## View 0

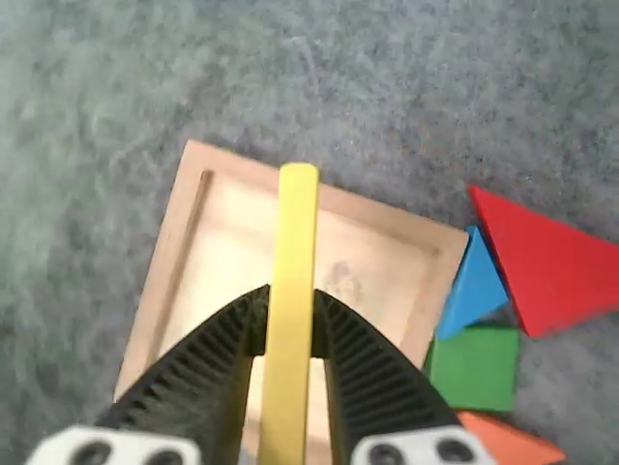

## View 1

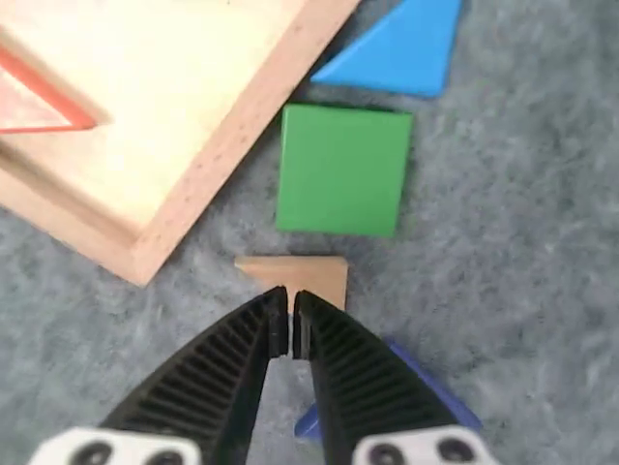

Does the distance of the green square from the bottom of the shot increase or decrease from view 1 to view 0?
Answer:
decrease
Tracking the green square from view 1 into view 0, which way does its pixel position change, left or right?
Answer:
right
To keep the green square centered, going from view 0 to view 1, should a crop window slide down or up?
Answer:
up
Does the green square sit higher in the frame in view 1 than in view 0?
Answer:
yes
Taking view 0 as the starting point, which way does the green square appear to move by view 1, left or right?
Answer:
left
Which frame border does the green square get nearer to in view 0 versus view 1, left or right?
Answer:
right
